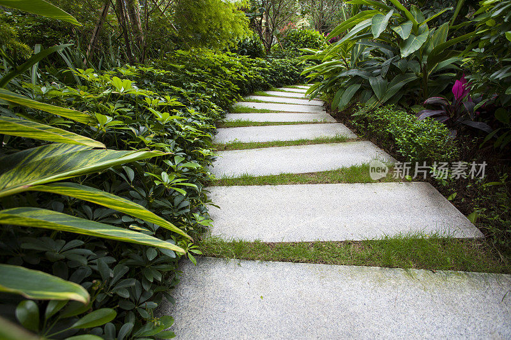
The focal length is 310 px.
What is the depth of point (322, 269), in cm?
120.1
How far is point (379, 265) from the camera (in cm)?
121.7
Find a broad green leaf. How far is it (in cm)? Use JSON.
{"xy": [106, 202], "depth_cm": 69.7}
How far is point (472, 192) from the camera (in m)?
1.541
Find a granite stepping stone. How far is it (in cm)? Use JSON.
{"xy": [335, 212], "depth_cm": 148.6}
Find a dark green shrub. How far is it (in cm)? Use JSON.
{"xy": [409, 134], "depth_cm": 174.7}
